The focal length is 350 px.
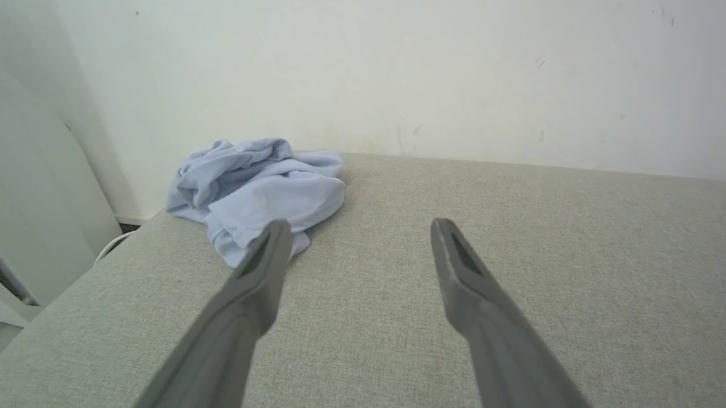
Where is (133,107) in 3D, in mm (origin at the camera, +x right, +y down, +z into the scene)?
(-541, -227, 824)

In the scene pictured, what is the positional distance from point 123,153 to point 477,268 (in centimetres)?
105.8

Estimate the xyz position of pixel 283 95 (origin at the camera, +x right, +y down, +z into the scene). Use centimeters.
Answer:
(-16.3, -22.3, 71.9)

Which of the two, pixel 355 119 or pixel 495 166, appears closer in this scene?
pixel 495 166

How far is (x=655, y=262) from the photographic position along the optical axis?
0.971 ft

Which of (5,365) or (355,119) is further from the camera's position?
(355,119)

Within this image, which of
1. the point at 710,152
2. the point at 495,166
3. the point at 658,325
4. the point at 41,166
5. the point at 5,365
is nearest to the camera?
the point at 658,325

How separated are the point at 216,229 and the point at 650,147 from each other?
71.9 centimetres

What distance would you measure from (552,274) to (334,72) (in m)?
0.536

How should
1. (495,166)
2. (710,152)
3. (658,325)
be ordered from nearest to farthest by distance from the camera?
(658,325) < (495,166) < (710,152)

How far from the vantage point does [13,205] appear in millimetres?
714

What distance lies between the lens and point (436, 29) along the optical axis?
0.586 m

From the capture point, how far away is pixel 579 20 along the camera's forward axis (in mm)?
529

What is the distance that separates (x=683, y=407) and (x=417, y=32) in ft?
1.939

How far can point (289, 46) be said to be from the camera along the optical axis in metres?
0.663

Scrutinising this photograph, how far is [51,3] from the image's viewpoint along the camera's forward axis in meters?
0.731

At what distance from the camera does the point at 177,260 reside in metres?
0.356

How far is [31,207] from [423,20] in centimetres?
89.8

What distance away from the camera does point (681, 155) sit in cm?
59.0

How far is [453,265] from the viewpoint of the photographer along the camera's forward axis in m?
0.084

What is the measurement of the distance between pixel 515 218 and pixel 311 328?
0.770 feet

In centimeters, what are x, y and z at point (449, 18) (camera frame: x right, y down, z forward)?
(14.5, -31.1, 57.3)
